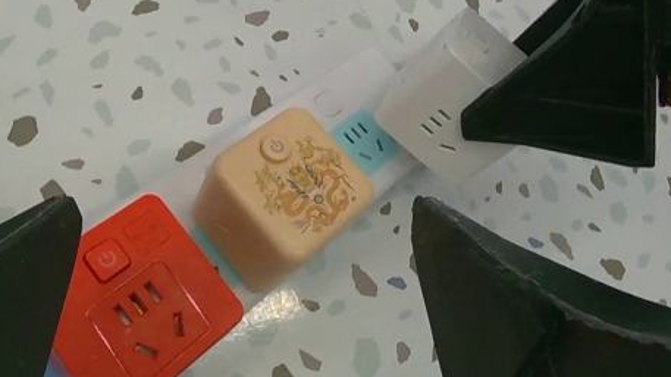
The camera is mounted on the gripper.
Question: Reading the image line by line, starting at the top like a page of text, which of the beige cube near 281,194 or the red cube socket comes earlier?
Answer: the beige cube

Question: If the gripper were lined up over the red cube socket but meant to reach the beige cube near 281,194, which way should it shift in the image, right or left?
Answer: right

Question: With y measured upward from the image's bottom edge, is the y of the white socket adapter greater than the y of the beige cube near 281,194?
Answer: yes

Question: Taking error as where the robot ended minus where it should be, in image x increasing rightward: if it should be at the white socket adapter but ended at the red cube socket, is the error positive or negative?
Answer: negative

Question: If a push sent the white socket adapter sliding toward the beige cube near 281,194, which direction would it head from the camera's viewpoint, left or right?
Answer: left

